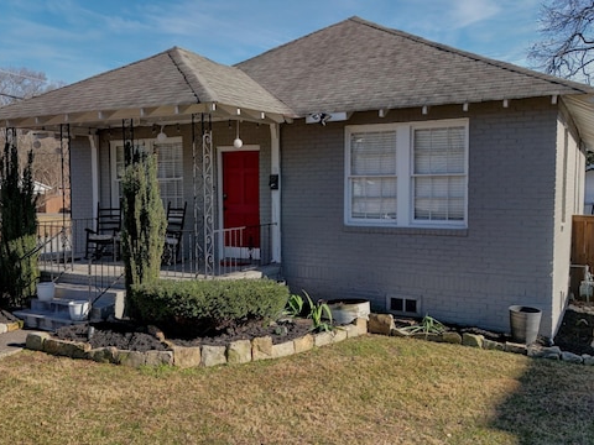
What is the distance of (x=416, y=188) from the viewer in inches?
320

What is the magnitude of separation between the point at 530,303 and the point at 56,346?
610cm

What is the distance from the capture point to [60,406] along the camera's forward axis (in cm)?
460

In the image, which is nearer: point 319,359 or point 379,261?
point 319,359

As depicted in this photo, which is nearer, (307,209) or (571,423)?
(571,423)

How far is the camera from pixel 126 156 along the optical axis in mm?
7019

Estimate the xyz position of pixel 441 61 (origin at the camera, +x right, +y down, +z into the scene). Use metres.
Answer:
(2.23, -2.51, 8.40)

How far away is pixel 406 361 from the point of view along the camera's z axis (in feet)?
20.1

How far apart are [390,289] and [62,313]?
494 centimetres

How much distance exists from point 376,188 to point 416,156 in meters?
0.77

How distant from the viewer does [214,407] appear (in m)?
4.66

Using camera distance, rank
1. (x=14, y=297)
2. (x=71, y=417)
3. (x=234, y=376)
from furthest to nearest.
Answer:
(x=14, y=297)
(x=234, y=376)
(x=71, y=417)

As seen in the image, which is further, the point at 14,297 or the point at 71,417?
the point at 14,297

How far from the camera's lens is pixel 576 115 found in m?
8.70

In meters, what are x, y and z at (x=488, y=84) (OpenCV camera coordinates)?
(2.56, -1.85, 7.32)

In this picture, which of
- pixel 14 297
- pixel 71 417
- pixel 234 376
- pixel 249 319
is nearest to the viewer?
pixel 71 417

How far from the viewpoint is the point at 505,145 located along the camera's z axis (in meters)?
7.40

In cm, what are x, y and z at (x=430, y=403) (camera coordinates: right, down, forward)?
(120, 165, 492)

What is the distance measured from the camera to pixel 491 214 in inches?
297

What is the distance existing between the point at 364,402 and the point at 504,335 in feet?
10.7

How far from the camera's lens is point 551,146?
7.15 m

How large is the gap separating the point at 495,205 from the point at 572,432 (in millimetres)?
3642

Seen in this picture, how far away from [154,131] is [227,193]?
194 cm
